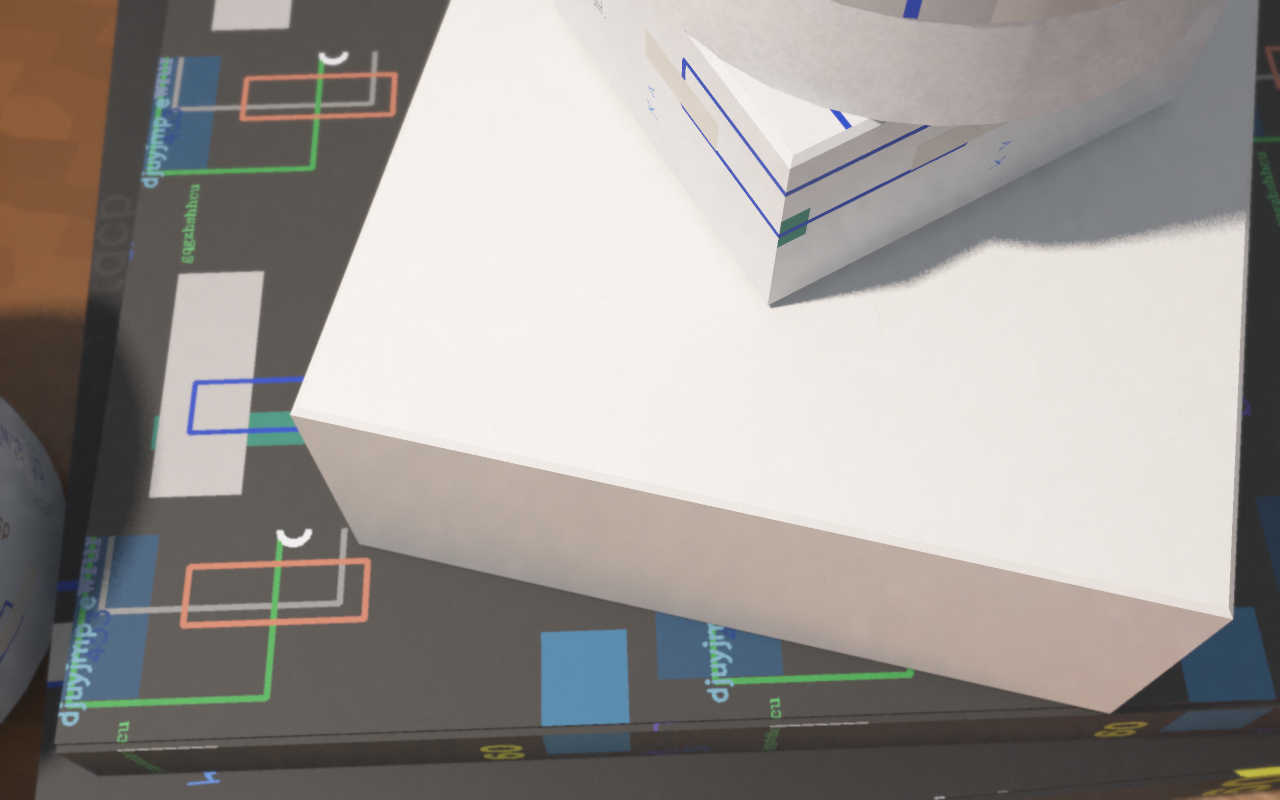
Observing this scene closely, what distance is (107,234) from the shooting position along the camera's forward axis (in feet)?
0.78

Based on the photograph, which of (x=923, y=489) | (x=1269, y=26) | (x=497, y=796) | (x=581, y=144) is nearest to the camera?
(x=923, y=489)

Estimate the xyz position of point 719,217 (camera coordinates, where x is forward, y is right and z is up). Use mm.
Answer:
(160, 9, 22)

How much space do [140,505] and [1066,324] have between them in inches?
5.13

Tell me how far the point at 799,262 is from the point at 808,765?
0.08 metres

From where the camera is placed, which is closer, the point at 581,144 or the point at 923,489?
the point at 923,489

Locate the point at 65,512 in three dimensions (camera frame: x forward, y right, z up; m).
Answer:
(0.214, -0.091, -0.018)

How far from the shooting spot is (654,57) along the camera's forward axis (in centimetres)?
15.5

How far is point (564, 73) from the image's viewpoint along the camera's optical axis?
176 mm

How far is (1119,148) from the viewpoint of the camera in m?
0.17

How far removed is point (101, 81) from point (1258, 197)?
0.22 m

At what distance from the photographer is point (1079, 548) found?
14.7 centimetres

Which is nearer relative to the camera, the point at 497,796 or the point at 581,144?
the point at 581,144

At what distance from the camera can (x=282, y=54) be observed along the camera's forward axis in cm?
23.4

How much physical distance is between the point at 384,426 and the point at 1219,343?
0.10 meters

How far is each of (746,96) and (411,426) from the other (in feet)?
0.17

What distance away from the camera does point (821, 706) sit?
18.3cm

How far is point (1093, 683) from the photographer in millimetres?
173

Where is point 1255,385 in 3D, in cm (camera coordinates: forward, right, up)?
(20.5, 9.3, 0.2)

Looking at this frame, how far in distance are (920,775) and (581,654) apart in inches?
2.09

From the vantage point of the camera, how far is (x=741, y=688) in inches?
7.26

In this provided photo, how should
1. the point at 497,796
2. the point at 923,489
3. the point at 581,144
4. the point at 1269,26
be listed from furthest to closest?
the point at 1269,26, the point at 497,796, the point at 581,144, the point at 923,489
